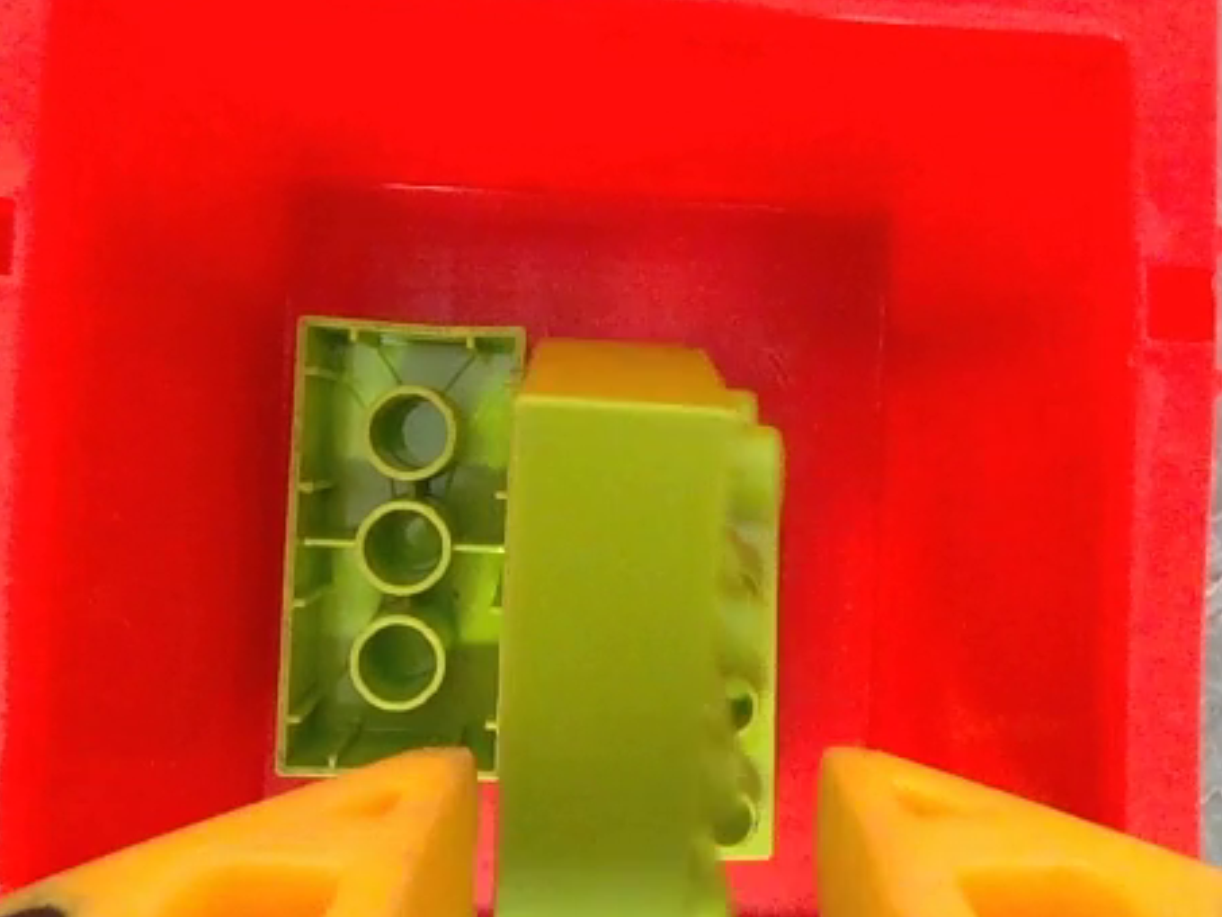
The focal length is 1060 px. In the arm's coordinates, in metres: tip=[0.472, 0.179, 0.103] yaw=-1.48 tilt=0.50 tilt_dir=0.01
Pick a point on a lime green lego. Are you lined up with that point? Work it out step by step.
Lime green lego: at (613, 683)
Spot straight below the gripper: (654, 800)
Offset right in the picture ~ -0.004 m
Offset up in the picture ~ 0.011 m
Picture right, in the arm's axes = (cos(yaw), sin(yaw)) = (cos(-1.48), sin(-1.48)) = (0.091, -0.996)
Picture up, in the arm's axes = (-sin(yaw), cos(yaw)) = (0.996, 0.091)
Move = offset right * picture right + offset up * picture up = -0.004 * (0.091, -0.996) + 0.011 * (0.996, 0.091) = (0.011, 0.005) m
Goal = tip + move = (0.472, 0.179) + (0.011, 0.005) = (0.483, 0.184) m
Distance to move = sqrt(0.011**2 + 0.005**2) = 0.012 m
Lined up (within 0.02 m)? 0.012 < 0.02, so yes
